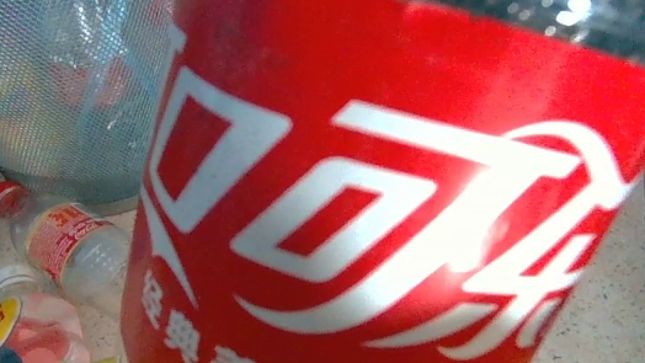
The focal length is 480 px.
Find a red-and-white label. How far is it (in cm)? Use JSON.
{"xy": [67, 224], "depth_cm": 35.5}
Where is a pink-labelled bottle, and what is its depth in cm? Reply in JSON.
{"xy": [27, 339], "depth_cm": 29.0}
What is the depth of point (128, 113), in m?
0.375
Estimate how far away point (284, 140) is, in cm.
4.6
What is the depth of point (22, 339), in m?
0.289
